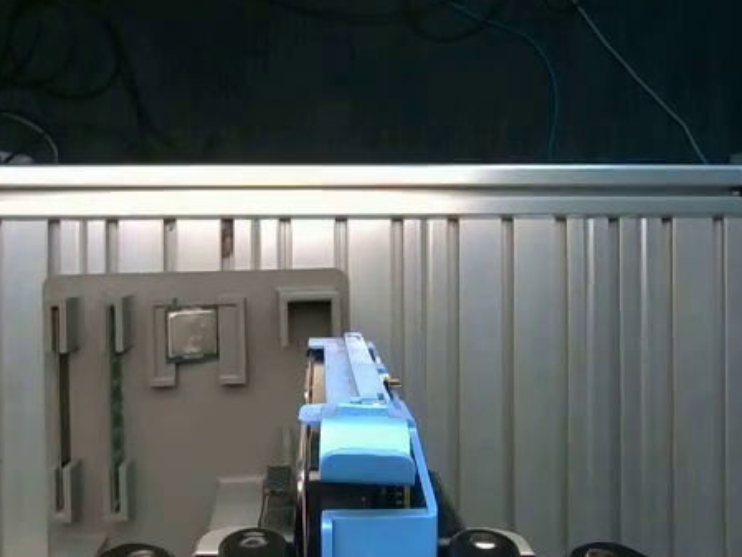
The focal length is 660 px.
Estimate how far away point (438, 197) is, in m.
0.467
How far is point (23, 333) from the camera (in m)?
0.448
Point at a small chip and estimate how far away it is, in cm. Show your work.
Position in the image: (192, 333)
Edge pixels: (191, 308), (191, 361)
Span in the image = 361 - 308 = 53 px
True span ≈ 3.6 cm
Distance = focal length × true span / span in the image = 660 × 3.6 / 53 = 44.8 cm
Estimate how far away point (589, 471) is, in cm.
47.0
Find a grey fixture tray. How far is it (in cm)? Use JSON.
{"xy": [192, 432], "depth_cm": 44.5}
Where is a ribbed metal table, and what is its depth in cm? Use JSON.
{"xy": [620, 382], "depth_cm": 47.2}
